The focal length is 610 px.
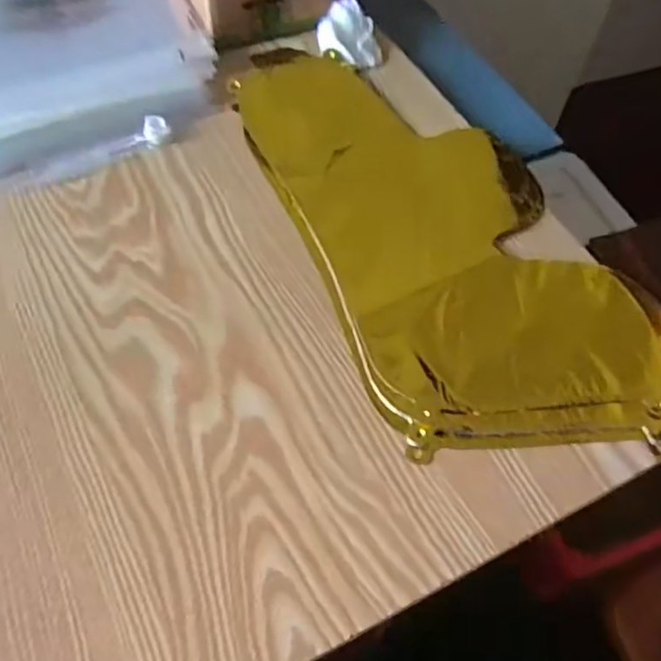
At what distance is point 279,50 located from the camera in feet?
1.886

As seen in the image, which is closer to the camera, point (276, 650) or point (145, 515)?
point (276, 650)

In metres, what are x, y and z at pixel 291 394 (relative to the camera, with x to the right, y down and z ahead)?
(-0.025, 0.042, 0.393)

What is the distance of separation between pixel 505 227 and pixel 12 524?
389mm

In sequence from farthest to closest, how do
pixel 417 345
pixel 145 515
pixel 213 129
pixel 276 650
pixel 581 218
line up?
pixel 581 218
pixel 213 129
pixel 417 345
pixel 145 515
pixel 276 650

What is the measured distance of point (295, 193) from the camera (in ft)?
1.604

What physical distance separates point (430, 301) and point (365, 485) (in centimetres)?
14.1

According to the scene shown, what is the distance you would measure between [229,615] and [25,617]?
0.108 m

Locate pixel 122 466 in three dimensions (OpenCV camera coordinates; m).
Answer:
(-0.126, 0.083, 0.363)

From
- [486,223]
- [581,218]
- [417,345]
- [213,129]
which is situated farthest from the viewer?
[581,218]

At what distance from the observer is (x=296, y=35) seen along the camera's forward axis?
0.608m

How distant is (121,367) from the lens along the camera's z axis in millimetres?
402

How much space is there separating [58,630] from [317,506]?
0.500ft

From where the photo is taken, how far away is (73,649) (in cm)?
30.6

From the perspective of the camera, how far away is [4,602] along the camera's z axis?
0.317 meters

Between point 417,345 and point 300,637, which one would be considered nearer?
point 300,637

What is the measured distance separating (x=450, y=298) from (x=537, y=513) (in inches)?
6.25

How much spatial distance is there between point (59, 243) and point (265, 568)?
0.940ft

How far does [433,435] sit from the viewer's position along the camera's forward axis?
376 millimetres

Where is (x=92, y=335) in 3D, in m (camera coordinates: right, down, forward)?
(-0.162, 0.005, 0.416)

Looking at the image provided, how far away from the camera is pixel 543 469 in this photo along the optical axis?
0.368 meters

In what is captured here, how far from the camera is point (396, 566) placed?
0.333 meters
